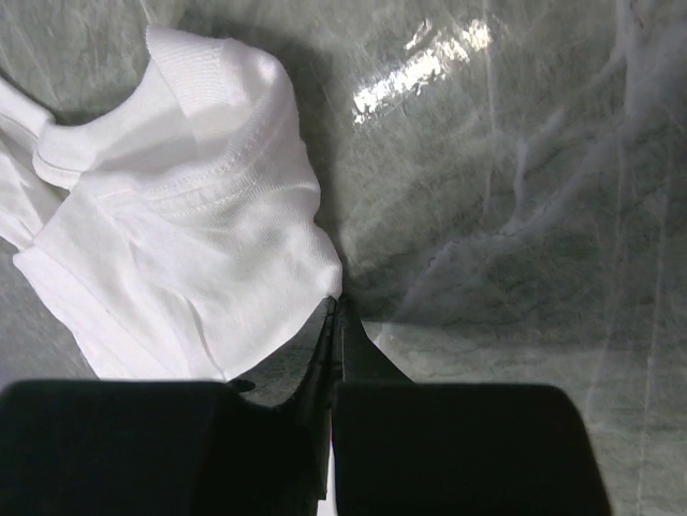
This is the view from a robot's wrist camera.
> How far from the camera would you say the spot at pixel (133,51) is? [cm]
Estimated at 13.3 centimeters.
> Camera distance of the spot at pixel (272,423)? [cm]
Depth: 4.5 centimeters.
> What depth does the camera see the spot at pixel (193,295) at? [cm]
It's roughly 16.8 centimeters from the lens.
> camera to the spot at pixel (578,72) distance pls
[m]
The depth is 0.079 meters.
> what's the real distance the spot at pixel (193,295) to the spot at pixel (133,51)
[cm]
That's roughly 8.8 centimeters.
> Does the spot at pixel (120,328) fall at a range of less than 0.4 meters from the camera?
Yes.
